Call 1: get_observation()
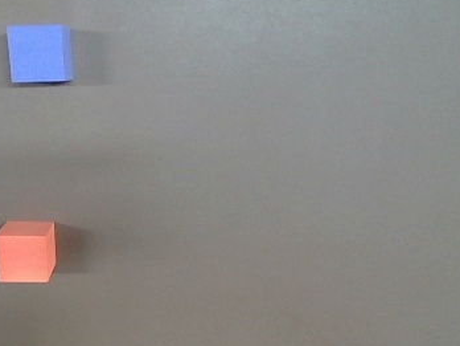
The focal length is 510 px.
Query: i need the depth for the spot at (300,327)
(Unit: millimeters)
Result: 720 millimetres
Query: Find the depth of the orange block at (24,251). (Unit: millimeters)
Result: 590 millimetres
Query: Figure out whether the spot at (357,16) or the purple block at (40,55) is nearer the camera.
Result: the purple block at (40,55)
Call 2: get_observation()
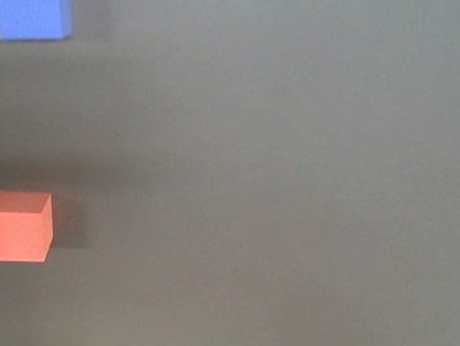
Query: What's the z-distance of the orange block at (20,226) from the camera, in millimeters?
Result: 531 millimetres
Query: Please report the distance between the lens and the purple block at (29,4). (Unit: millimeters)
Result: 458 millimetres
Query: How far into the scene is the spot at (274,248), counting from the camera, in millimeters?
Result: 640 millimetres
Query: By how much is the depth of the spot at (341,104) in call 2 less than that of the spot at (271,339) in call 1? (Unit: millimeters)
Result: 131 millimetres
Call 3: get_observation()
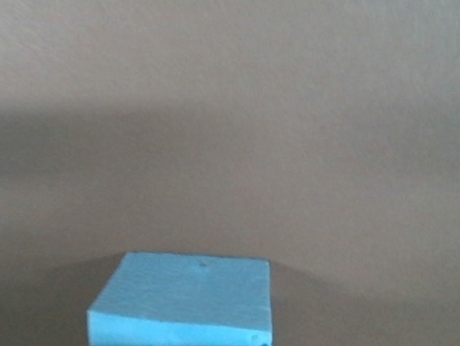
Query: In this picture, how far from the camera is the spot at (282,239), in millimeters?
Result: 208 millimetres
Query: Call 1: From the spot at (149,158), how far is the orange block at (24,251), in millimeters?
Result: 192 millimetres
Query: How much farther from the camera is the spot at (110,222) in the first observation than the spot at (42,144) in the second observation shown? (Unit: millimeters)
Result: 93 millimetres
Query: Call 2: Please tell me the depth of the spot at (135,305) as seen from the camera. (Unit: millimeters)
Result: 646 millimetres
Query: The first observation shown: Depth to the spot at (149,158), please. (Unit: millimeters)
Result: 642 millimetres
